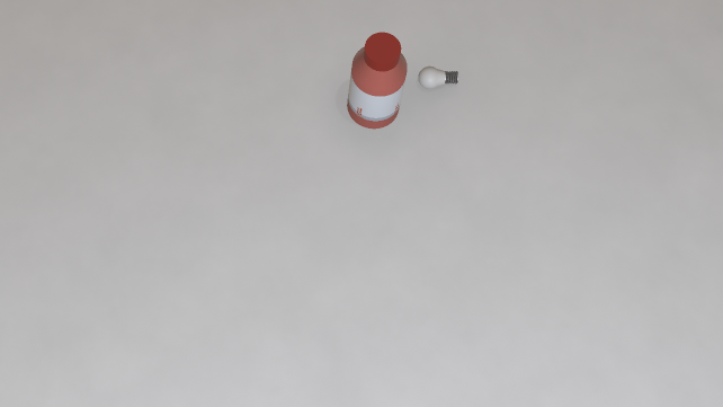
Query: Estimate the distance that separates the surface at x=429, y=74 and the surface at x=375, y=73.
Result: 0.090 metres.
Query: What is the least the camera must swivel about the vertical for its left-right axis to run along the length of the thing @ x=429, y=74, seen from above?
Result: 2°.
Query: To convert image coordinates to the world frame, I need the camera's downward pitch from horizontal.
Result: 66°.
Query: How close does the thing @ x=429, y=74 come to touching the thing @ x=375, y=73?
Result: 0.022 metres.
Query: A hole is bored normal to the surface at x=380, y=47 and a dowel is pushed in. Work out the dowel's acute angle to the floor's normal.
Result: 0°.
